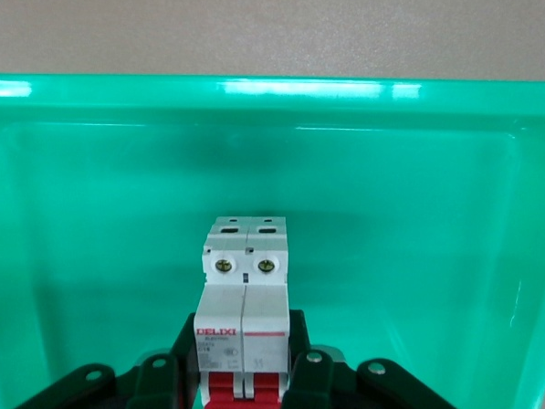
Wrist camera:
(1) I need the actual distance from pixel (148, 105) to pixel (49, 166), not the on-screen one. [centimeters]
Solution: 7.6
(2) Could you estimate how far pixel (154, 243) is from the camera? [centimeters]
Solution: 21.2
(3) Tell me how far into the scene pixel (187, 306) sits, measured from the camera. [centimeters]
Solution: 22.4
(4) How far apart, point to point, are pixel (22, 120) and pixel (133, 121)? [centimeters]
Solution: 6.2
(5) Depth of pixel (22, 120) from the viewer? [centimeters]
Solution: 19.0
(6) Give an estimate of the distance between pixel (154, 243) and pixel (187, 306). [centimeters]
Solution: 4.6
(7) How much more distant than pixel (148, 105) is pixel (49, 166)? [centimeters]
Solution: 2.6
(8) Do you think pixel (239, 340) or pixel (133, 121) is closer to the camera?
Solution: pixel (239, 340)
